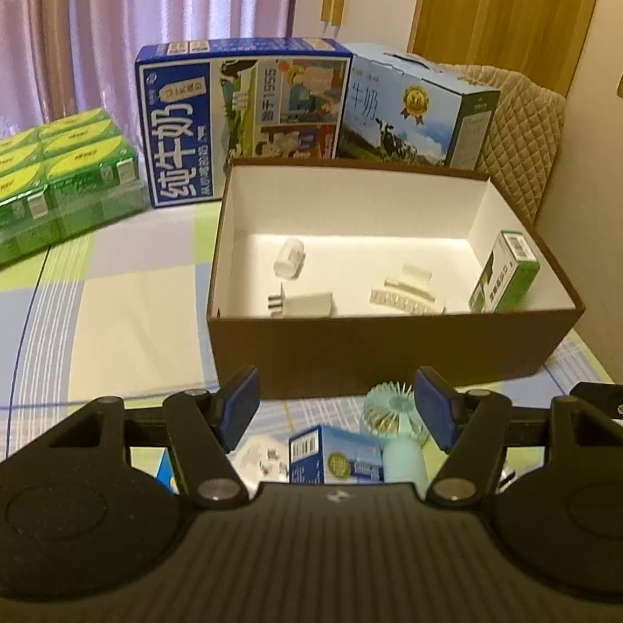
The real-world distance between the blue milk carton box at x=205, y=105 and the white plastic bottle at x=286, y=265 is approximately 23.3cm.
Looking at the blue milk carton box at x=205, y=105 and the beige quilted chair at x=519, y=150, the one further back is the beige quilted chair.
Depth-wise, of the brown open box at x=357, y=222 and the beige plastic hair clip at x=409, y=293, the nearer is the beige plastic hair clip.
